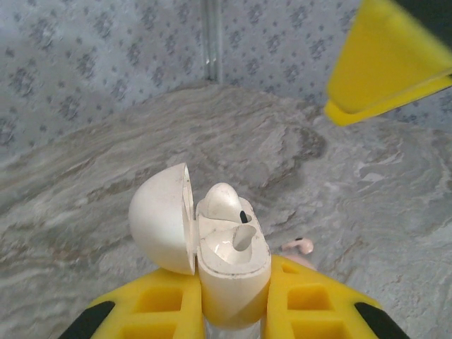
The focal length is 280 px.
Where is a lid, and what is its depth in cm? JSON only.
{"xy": [160, 210], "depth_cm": 6.9}
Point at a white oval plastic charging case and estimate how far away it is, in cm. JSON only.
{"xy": [224, 236], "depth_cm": 8.0}
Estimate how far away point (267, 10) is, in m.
0.67
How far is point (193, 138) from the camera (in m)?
0.49
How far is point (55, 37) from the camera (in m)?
0.47
